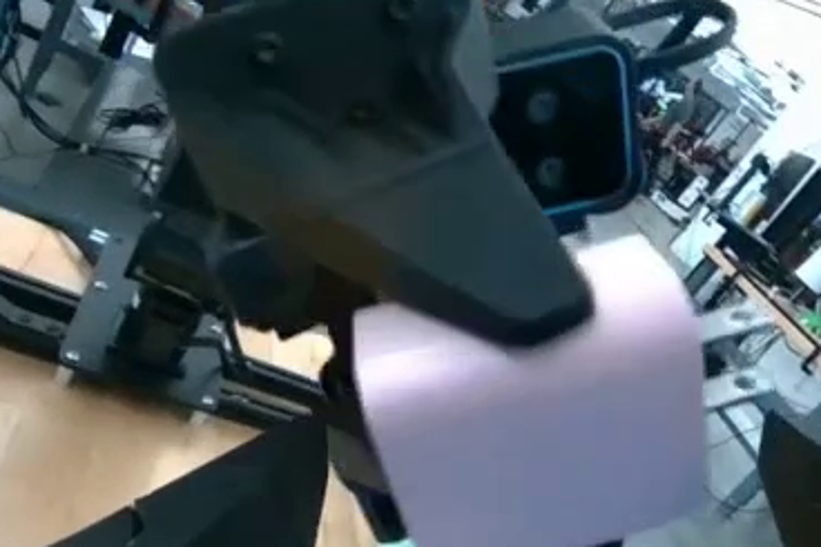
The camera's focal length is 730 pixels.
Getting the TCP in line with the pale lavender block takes 0 centimetres left and 1 centimetre up.
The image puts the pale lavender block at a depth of 9 centimetres.
